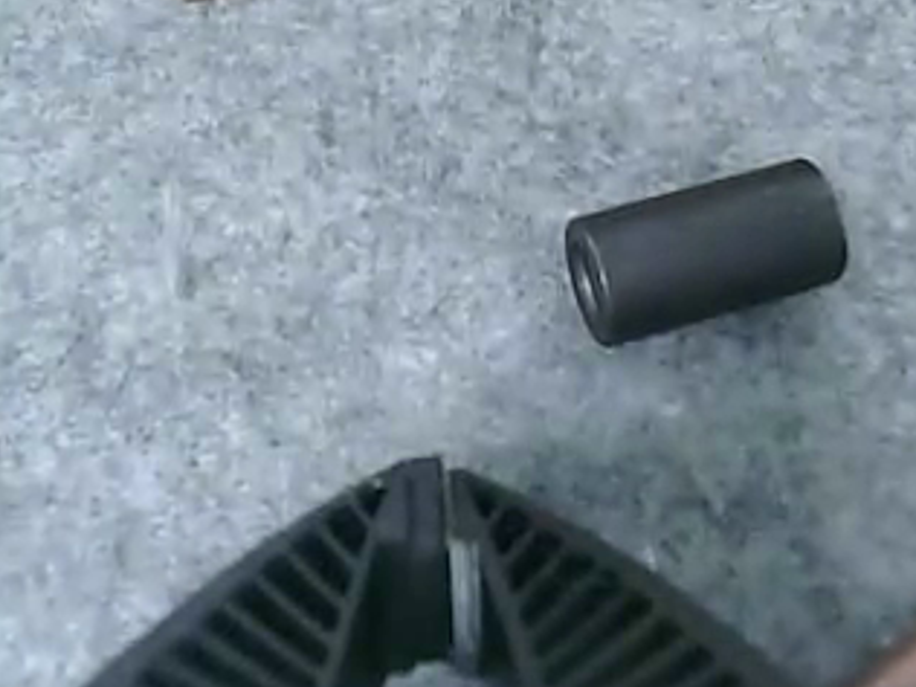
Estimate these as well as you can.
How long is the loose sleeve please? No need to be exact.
My estimate is 37 millimetres.
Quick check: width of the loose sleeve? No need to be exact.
Around 17 millimetres across.
